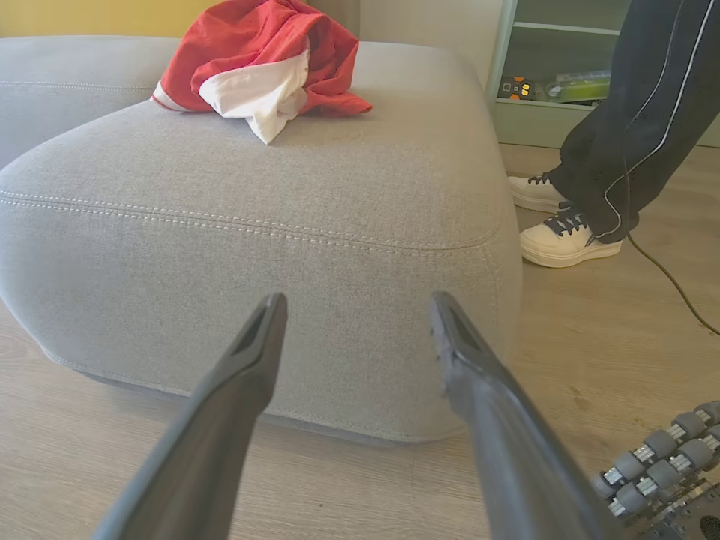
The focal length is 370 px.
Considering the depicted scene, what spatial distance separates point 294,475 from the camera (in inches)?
18.51

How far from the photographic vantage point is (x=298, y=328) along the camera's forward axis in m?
0.32

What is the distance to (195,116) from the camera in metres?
0.41

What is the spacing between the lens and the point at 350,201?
30.2cm

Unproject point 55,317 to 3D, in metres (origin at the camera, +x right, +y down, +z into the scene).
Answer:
(-0.324, 0.051, 0.392)

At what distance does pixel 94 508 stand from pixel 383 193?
0.50 metres

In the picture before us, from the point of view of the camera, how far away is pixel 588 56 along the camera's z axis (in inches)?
52.31

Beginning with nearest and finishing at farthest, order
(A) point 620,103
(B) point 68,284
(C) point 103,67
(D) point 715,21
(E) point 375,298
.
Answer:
(E) point 375,298 < (B) point 68,284 < (D) point 715,21 < (A) point 620,103 < (C) point 103,67

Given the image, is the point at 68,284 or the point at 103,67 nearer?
the point at 68,284

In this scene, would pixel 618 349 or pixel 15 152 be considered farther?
pixel 15 152

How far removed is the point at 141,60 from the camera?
30.85 inches

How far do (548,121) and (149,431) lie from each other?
160.0 centimetres

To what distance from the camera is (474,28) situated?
4.390 ft

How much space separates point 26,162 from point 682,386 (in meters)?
0.96

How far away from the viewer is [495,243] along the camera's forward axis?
0.31m

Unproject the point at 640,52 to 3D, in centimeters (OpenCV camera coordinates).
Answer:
(46.1, -35.7, 56.7)

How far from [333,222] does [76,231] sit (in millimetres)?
236

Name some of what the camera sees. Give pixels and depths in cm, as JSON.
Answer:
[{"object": "grey seat", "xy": [266, 187], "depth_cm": 31.3}]
